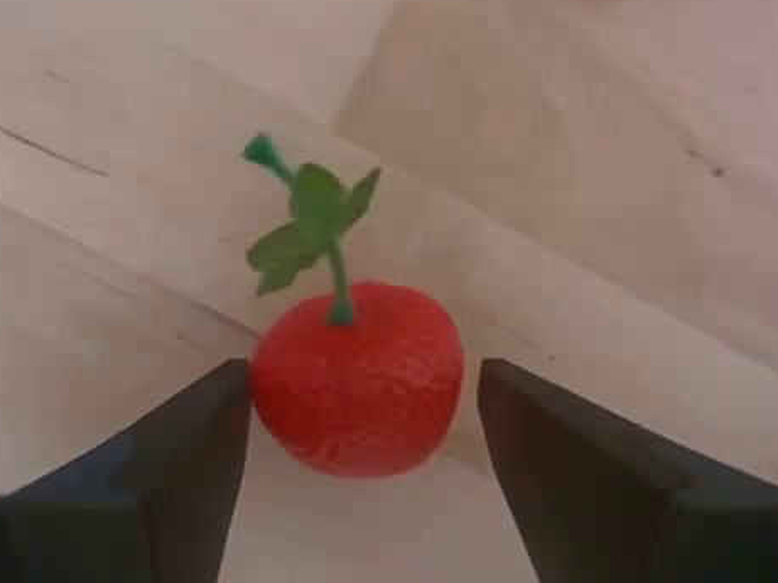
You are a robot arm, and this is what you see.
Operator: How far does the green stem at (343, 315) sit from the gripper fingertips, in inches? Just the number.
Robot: 0.7
